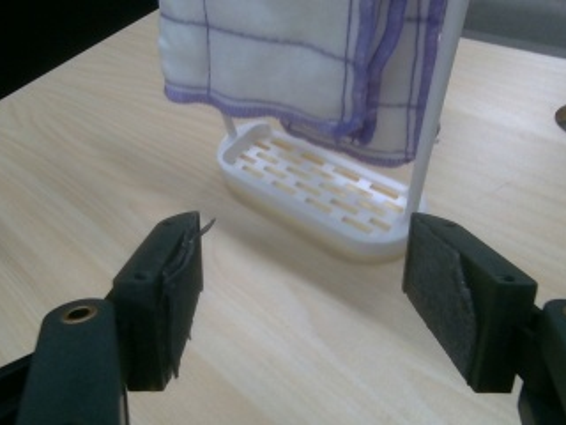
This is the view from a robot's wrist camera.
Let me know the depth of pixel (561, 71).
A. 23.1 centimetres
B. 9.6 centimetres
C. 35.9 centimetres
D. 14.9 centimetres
C.
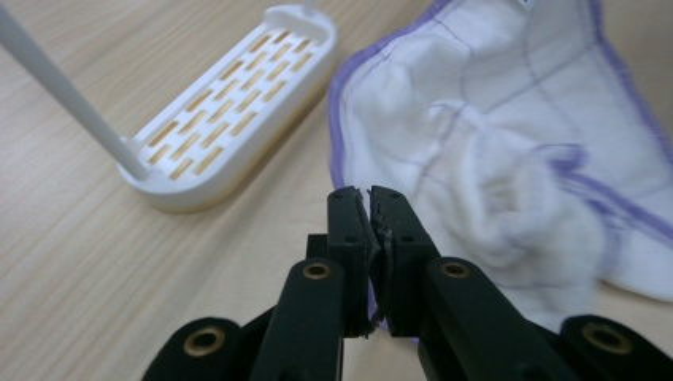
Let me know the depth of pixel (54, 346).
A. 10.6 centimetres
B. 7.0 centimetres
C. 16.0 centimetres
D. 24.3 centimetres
C.
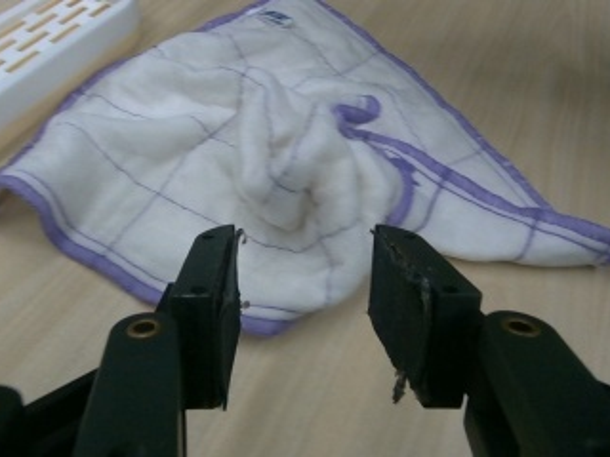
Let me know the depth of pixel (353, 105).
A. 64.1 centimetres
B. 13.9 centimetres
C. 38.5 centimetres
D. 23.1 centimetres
D.
